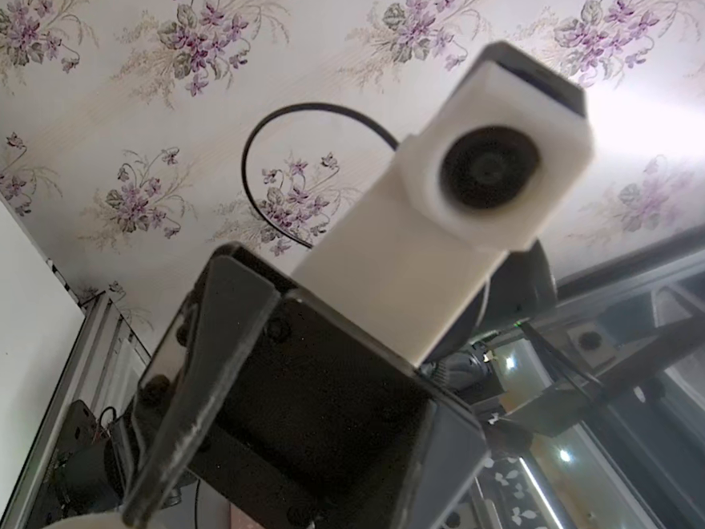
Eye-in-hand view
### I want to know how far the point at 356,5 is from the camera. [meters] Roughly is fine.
0.68 m

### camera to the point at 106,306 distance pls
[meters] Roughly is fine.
0.71 m

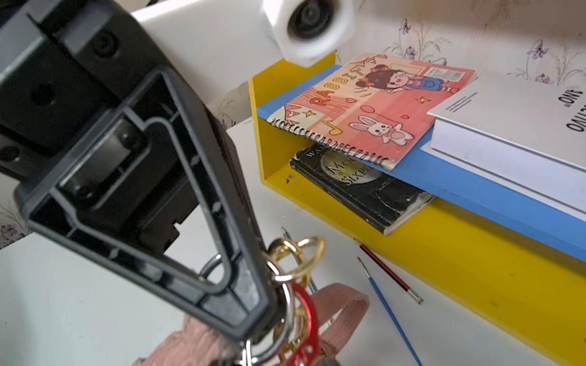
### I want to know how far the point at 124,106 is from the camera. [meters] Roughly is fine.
0.10 m

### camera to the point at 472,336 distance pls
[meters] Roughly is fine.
0.39 m

